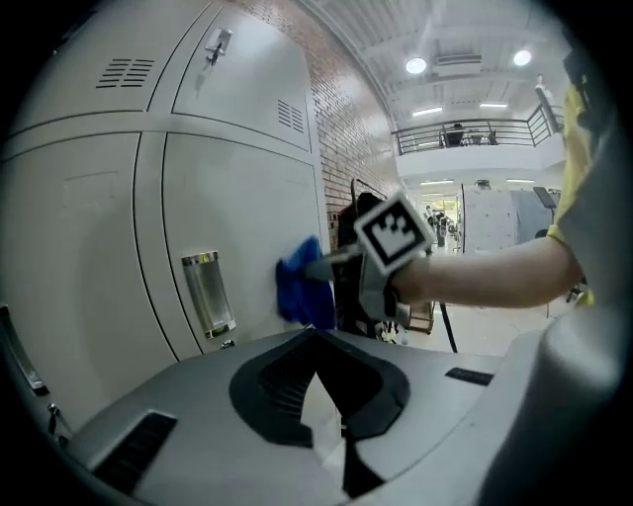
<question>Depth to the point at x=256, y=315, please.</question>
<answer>202 millimetres</answer>
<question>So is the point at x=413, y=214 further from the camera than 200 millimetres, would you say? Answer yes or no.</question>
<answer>no</answer>
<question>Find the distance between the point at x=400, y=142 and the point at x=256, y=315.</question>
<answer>5797 millimetres</answer>
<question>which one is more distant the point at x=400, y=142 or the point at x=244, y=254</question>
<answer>the point at x=400, y=142</answer>
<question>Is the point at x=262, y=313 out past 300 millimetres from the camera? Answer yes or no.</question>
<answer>no</answer>
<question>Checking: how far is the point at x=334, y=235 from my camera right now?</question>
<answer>1156 millimetres</answer>
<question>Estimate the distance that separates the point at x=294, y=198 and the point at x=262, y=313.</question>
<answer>202 millimetres</answer>
